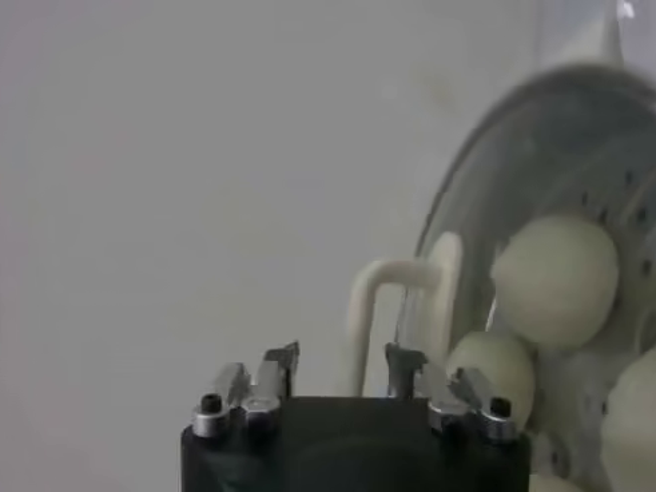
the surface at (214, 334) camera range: 21.7 in.
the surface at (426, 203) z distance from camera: 23.8 in.
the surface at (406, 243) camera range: 23.4 in.
